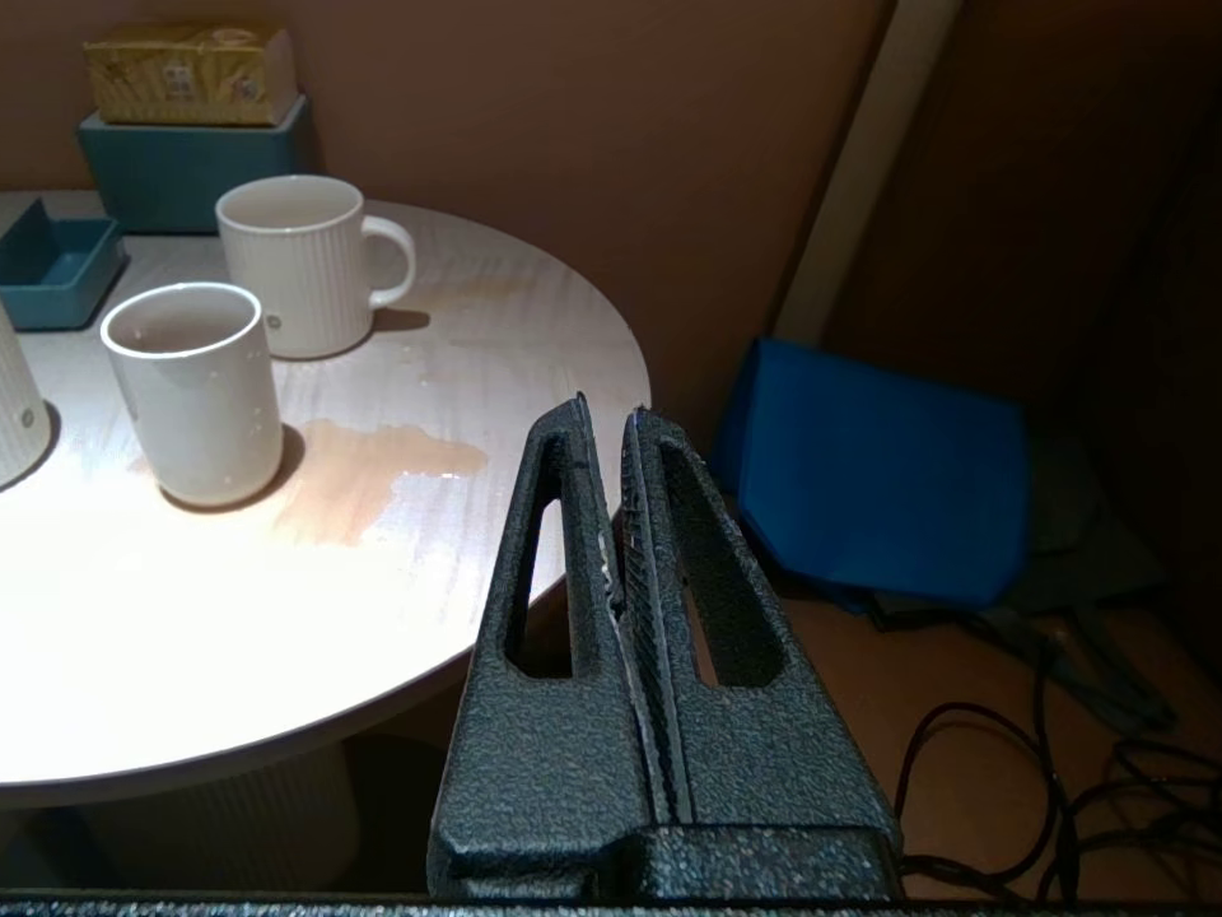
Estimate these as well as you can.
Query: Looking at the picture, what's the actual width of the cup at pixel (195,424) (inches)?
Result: 2.7 inches
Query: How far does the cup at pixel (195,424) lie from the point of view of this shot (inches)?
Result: 15.8 inches
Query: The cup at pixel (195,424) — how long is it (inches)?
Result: 4.6 inches
